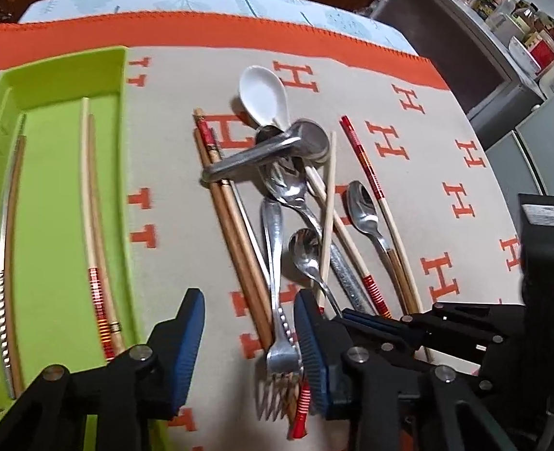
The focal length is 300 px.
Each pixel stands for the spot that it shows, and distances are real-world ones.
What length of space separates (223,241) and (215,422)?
121 millimetres

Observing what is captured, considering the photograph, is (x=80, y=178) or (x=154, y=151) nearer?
(x=80, y=178)

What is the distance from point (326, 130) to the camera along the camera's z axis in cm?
27.2

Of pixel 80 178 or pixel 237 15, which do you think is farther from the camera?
pixel 237 15

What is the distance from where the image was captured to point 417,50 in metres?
0.756

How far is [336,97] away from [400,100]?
11.1cm

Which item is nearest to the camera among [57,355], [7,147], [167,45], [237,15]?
[57,355]

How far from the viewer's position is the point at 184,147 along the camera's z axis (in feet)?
0.713

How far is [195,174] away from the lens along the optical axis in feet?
0.696

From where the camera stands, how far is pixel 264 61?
28.6cm

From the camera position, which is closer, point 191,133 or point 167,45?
point 191,133

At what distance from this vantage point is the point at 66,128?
0.188 m

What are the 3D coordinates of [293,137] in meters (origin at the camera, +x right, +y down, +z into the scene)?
(0.013, -0.066, 0.217)

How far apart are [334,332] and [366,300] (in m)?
0.133

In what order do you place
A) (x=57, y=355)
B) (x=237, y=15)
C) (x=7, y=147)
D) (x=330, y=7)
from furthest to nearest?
1. (x=330, y=7)
2. (x=237, y=15)
3. (x=7, y=147)
4. (x=57, y=355)

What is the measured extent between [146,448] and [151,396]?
0.056 feet

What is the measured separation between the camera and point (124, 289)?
0.165 m

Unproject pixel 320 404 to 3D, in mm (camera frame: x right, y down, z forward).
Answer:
(13, 50, 72)

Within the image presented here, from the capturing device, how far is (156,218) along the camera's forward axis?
19.0 cm

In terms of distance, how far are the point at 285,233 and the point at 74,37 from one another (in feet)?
1.026

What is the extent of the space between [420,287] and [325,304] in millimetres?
101

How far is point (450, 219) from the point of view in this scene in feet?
0.951

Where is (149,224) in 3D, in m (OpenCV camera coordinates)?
(-0.085, 0.000, 0.187)
